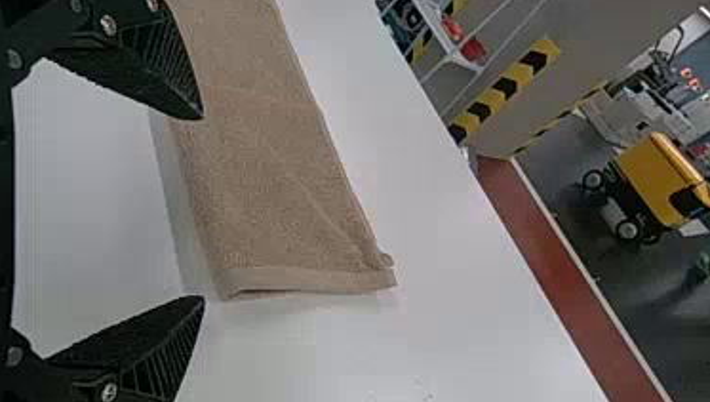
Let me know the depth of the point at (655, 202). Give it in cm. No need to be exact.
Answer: ~342cm.
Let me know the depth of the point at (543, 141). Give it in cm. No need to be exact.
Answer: ~407cm.
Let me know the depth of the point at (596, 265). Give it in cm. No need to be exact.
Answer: ~301cm.
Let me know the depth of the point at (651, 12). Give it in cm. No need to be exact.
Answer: ~213cm.
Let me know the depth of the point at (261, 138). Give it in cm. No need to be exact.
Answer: ~37cm.
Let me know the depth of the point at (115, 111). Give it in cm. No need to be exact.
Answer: ~31cm.
